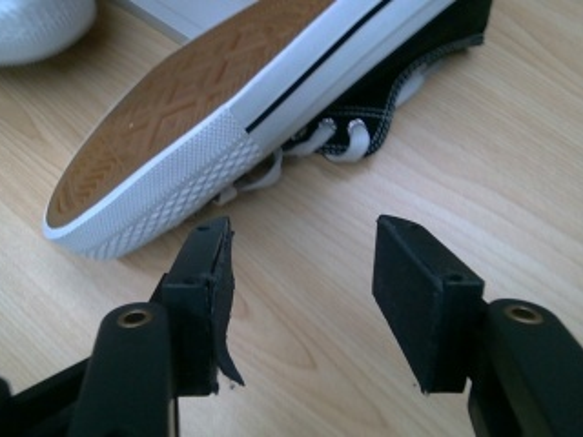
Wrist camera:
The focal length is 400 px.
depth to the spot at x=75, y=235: 155 mm
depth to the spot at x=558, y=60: 237 mm
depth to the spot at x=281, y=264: 198 mm
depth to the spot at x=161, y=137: 150 mm
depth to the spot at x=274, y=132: 154 mm
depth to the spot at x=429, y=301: 76 mm
